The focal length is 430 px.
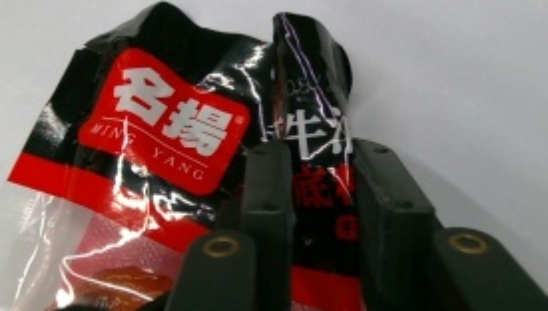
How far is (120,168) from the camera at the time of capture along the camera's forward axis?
9.5 centimetres

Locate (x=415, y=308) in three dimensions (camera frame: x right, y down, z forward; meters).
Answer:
(0.023, 0.025, 0.071)

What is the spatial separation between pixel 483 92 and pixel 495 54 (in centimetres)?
1.2

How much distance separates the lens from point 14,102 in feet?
0.462

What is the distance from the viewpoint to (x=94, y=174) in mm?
100

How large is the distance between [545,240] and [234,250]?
3.25 inches

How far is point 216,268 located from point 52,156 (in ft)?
0.234

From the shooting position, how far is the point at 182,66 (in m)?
0.101

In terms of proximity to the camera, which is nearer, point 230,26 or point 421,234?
point 421,234

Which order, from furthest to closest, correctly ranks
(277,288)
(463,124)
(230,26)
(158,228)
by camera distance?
(230,26)
(463,124)
(158,228)
(277,288)

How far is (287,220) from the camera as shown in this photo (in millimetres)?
68

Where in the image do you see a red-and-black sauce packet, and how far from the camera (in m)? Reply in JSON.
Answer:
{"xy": [168, 130], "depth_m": 0.110}

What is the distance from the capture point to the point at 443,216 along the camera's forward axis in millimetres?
110

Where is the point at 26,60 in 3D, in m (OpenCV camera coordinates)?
(-0.083, -0.032, 0.145)

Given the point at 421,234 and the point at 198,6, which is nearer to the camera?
the point at 421,234

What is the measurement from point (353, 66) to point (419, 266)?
7.2 cm

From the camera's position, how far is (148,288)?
85 mm

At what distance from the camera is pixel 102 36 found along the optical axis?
0.105 m
